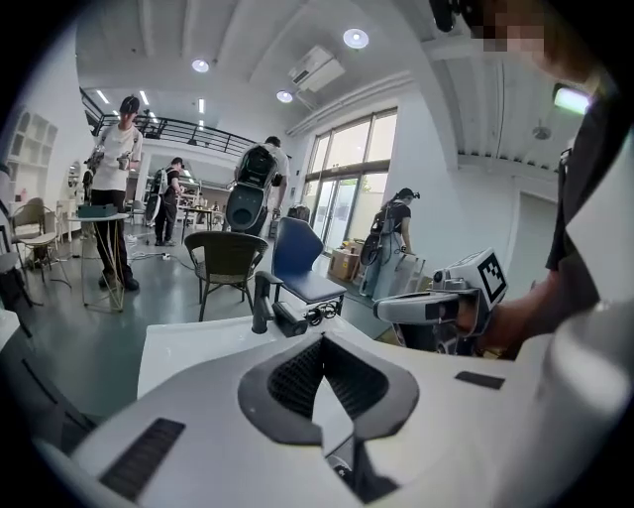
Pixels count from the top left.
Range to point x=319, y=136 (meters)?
4.912 m
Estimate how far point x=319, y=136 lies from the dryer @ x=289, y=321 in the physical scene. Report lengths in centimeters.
658.5 cm
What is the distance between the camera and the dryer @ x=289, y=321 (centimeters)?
38.6 cm
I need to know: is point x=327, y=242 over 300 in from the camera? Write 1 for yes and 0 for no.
0
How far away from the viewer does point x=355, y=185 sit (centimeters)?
372.8 cm
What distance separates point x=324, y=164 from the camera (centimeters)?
458.8 cm
